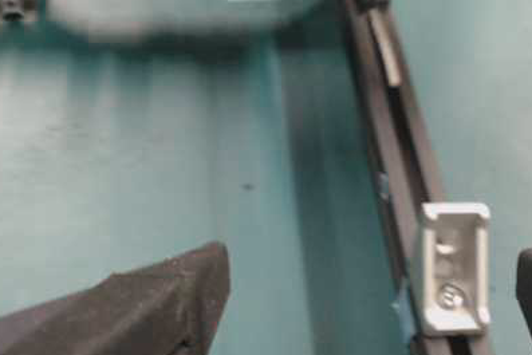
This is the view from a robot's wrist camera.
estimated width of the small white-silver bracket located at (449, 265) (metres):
0.022
